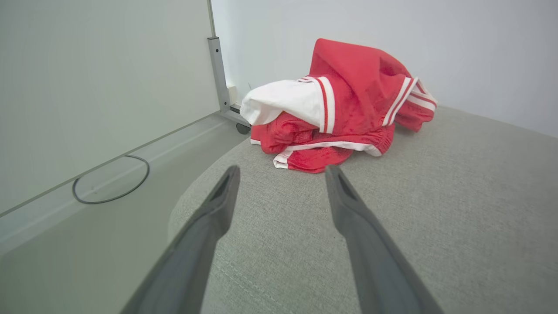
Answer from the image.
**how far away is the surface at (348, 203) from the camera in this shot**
3.2 in.

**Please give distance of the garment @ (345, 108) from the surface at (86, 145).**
28.8 in.

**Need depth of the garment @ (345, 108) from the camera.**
9.4 in.

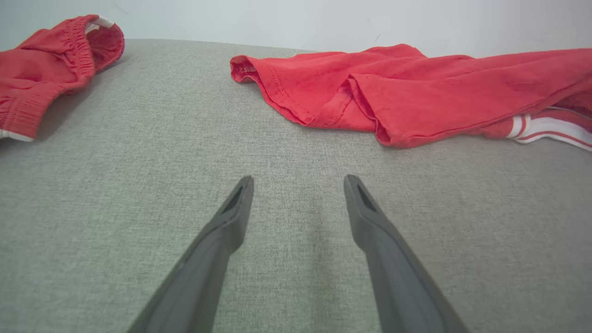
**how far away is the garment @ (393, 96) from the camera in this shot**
8.6 in.

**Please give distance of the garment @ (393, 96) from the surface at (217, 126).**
6.7 in.

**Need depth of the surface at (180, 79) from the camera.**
9.5 in.

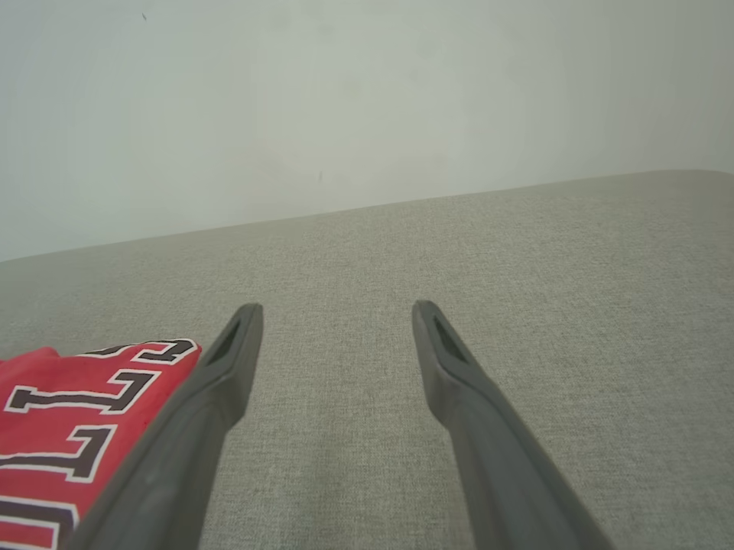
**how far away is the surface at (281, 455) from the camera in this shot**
6.7 in.

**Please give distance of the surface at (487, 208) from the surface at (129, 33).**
21.2 in.

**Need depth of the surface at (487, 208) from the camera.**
14.7 in.

